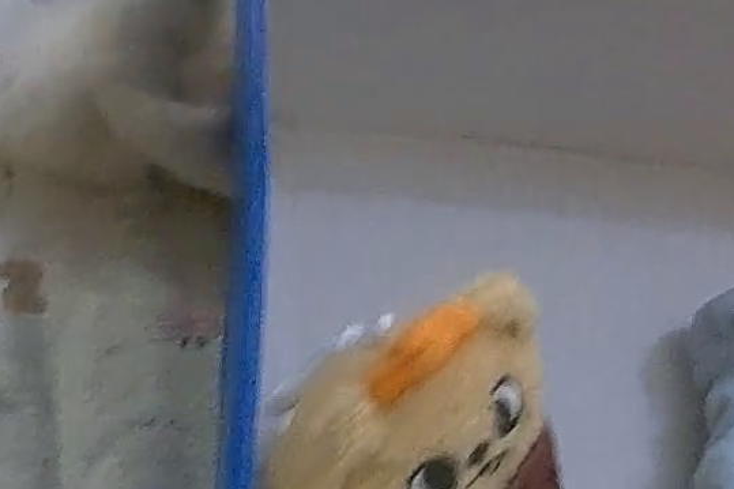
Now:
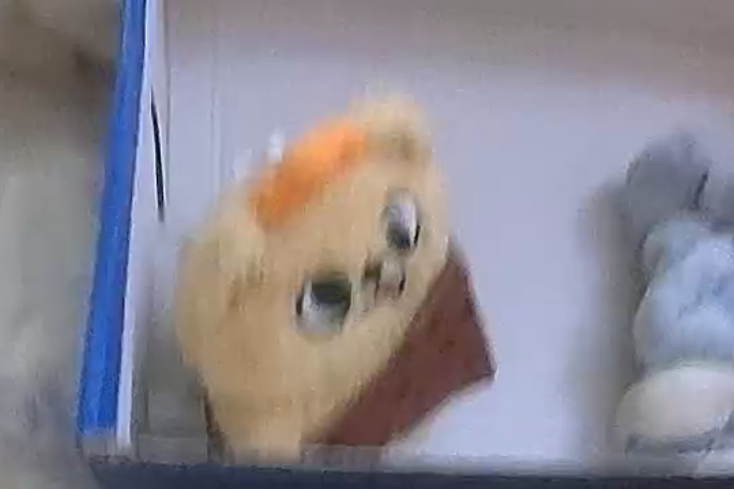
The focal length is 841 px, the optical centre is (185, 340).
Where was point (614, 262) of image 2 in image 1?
[677, 410]
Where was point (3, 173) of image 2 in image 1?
[74, 295]
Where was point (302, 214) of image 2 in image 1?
[417, 398]
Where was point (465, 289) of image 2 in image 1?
[550, 456]
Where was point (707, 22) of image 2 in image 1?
out of view
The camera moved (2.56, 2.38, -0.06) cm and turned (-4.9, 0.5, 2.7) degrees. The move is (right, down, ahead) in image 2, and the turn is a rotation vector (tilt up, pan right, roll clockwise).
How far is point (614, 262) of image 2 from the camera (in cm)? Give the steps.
Same point in image 1: (677, 410)
Lens distortion: too large to triangulate
Depth: about 29.0 cm
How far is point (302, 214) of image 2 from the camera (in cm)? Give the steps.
Same point in image 1: (417, 398)
Lens distortion: small
Without the rotation = (417, 398) rotated by (4.9, -0.5, -2.7) degrees = (410, 315)
Shift in x = 410 - 302 = 108 px
Pixels from centre = 410 - 185 = 225 px
Depth = (focal length * move right - pixels from centre * move ahead) / shift = (841 * 2.56 - 225 * (-0.06)) / 108 = (2152.96 - (-13.5)) / 108 = 2166.46 / 108 = 20.1 cm
